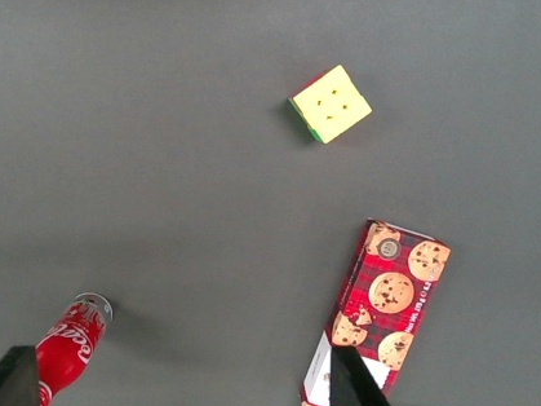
Input: Question for the scene: gripper goes 500 mm ahead in its facing direction — is the bottle still beyond it?
1) Yes
2) No
Output: 2)
Input: Right or left: which way to slide the gripper toward the bottle?
1) left
2) right
Output: 1)
